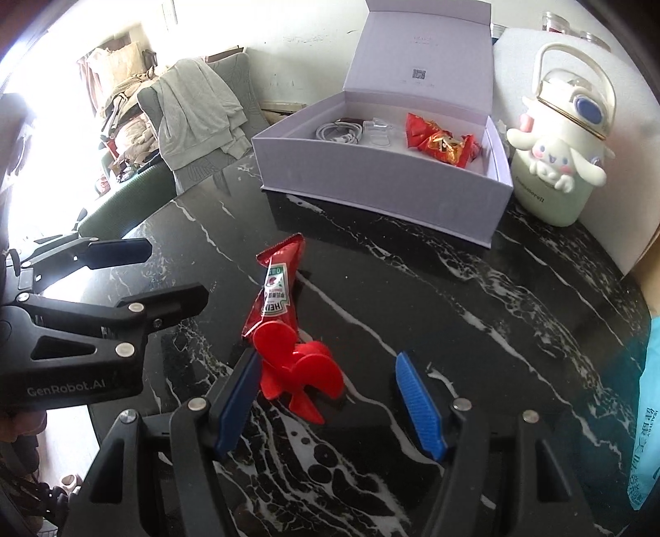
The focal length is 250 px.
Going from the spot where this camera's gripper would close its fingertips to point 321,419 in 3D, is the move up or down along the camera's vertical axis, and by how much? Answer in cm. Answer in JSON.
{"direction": "down", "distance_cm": 3.3}

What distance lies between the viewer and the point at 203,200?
0.254 metres

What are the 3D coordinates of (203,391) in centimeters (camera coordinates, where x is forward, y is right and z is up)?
(13.1, -7.6, -6.4)

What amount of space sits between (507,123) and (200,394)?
455 mm

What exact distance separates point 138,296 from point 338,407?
4.45 inches

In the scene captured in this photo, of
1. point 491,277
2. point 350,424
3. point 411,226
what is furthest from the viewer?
point 411,226

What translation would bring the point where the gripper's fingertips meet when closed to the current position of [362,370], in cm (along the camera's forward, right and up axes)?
(0.5, 1.8, -1.0)

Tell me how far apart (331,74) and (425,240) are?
75.7cm

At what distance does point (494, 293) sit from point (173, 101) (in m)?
0.979

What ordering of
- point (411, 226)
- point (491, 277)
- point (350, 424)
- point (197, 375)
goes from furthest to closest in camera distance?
1. point (411, 226)
2. point (491, 277)
3. point (197, 375)
4. point (350, 424)

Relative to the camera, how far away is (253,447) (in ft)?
0.366

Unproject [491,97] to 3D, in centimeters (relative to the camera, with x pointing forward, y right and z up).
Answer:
(22.6, 23.1, 26.6)

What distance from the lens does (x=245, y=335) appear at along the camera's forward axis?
14.7 cm

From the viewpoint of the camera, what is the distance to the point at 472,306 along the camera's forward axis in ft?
0.488

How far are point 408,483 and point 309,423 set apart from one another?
0.062 meters

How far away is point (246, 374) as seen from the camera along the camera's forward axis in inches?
3.79

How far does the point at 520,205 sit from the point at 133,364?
0.330 meters

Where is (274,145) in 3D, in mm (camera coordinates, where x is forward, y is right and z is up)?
(196, -48, 124)

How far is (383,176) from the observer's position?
0.178 m

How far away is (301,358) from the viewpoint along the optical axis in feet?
0.358

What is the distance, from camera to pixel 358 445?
0.110 metres

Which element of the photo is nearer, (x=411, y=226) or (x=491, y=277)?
(x=491, y=277)

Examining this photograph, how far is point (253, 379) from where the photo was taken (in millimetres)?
104

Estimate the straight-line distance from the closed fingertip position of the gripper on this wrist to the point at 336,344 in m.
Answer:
0.016

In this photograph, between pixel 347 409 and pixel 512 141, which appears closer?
pixel 347 409

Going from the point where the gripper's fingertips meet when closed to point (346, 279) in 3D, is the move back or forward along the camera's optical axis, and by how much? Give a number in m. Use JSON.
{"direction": "forward", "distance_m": 0.041}

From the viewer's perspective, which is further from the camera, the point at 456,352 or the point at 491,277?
the point at 491,277
